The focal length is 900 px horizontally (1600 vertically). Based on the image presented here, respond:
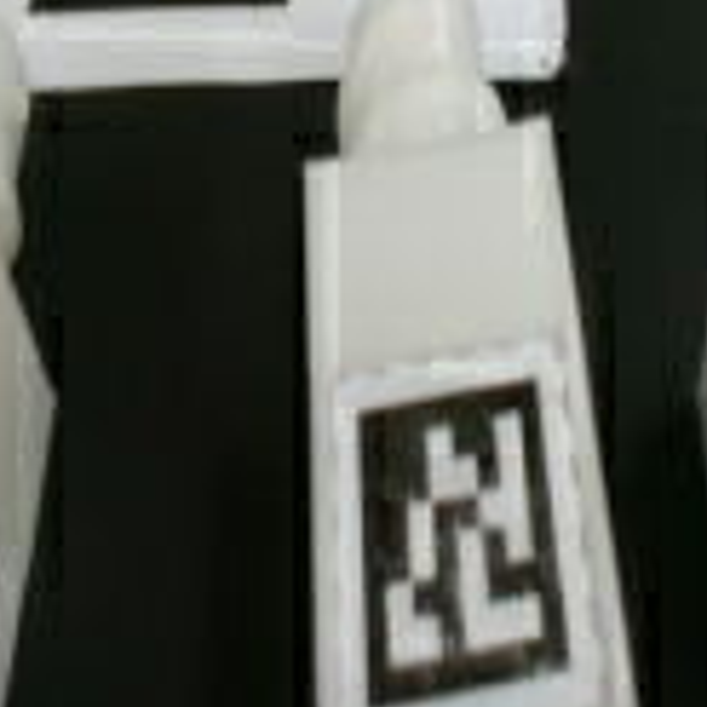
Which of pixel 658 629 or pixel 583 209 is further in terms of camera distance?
pixel 583 209

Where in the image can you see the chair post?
(468,410)

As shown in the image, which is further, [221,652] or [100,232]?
[100,232]

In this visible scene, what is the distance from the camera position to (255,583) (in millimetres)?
127

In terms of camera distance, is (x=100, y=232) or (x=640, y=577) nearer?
(x=640, y=577)

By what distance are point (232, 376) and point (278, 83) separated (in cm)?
3.5

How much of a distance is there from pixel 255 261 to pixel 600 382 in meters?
0.055

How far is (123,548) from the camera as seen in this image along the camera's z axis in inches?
5.19

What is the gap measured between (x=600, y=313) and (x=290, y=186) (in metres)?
0.052

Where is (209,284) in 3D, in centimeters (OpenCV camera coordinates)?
(-2.3, -0.6, 14.6)

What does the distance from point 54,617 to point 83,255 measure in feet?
0.121

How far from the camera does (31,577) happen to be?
132 millimetres

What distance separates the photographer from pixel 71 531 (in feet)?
0.439

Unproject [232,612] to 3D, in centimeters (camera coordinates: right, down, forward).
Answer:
(-1.6, 2.0, 12.6)

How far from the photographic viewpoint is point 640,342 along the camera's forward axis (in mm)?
132

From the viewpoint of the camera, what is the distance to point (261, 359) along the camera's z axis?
0.460 feet

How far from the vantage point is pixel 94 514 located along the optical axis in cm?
13.4

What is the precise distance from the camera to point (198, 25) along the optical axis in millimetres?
166
